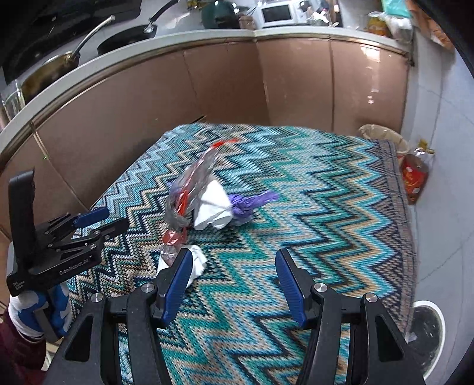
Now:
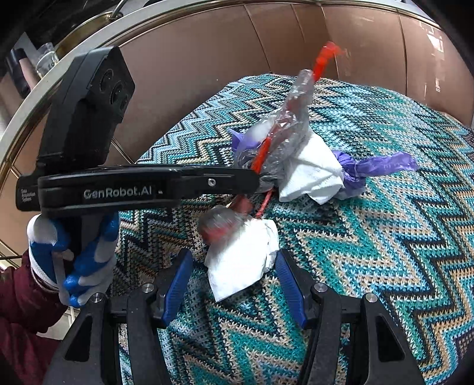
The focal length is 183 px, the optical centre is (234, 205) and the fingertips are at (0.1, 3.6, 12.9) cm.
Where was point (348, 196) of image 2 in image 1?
[242, 223]
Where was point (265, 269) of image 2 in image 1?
[195, 276]
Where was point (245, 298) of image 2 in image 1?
[184, 295]
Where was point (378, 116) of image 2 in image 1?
[279, 155]
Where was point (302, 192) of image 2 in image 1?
[207, 223]
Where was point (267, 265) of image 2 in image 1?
[197, 273]
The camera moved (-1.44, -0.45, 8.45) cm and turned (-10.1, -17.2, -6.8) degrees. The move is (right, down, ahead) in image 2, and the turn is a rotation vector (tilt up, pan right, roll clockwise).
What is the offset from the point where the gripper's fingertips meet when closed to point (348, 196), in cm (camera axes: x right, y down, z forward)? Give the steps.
Same point in image 1: (242, 223)
Lens distortion: too large to triangulate
Depth ~ 11.9 cm
Right of the camera ~ 8.7 cm
Down from the camera ~ -0.7 cm
Offset = (right, down, depth) - fingertips = (8.7, -0.7, 11.9) - (0.1, 3.6, 12.9) = (8.6, -4.3, -1.0) cm
Between the fingers? no
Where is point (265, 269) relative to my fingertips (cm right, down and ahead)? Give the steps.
Same point in image 1: (195, 276)
Lens distortion: small
With the camera's turn undone = (195, 276) rotated by (10.1, 17.2, 6.8) degrees = (245, 238)
Shift in y = 238 - 269 = -31 px
Pixels from centre = 238 - 205 = 33 px
Depth = (focal length * move down - pixels from centre * move ahead) / shift = (183 * (-0.45) - 33 * 8.45) / (-31) = (-82.35 - 278.85) / (-31) = -361.2 / (-31) = 11.7 cm
Right of the camera ~ 2.1 cm
Down from the camera ~ 4.3 cm
Offset = (right, down, depth) - fingertips = (2.1, 4.3, 11.7) - (0.1, 3.6, 12.9) = (2.0, 0.7, -1.2) cm
Between the fingers? yes
